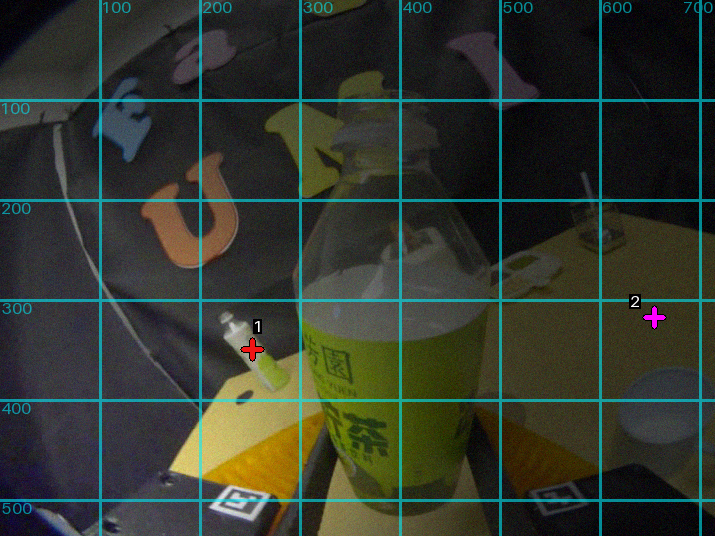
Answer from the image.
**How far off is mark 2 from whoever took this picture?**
About 27.2 centimetres

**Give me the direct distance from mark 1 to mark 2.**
About 68.4 centimetres

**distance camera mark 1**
About 60.3 centimetres

